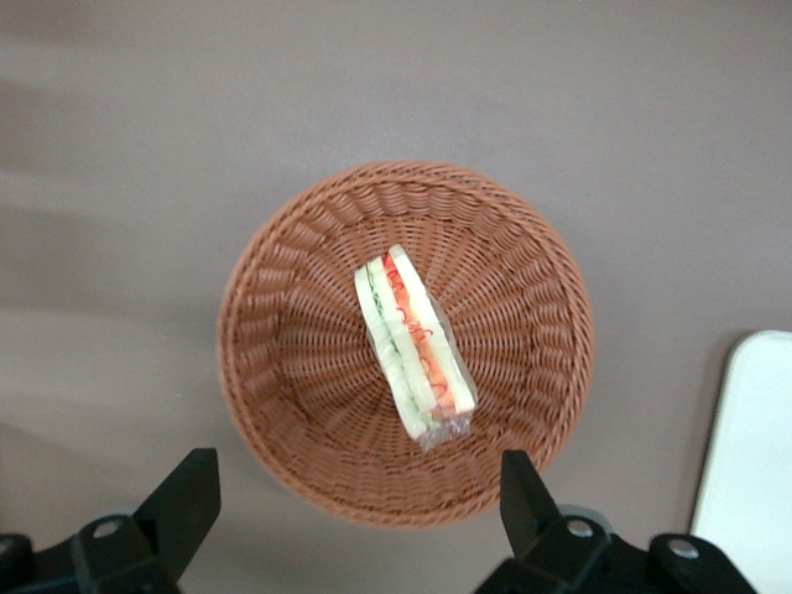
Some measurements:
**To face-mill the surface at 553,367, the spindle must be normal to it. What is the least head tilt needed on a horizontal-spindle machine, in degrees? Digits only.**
24

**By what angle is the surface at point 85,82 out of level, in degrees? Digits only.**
0

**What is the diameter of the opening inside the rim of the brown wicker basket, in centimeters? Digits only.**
27.3

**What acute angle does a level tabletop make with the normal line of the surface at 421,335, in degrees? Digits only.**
48

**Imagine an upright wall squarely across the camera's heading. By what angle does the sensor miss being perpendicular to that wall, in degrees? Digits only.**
6

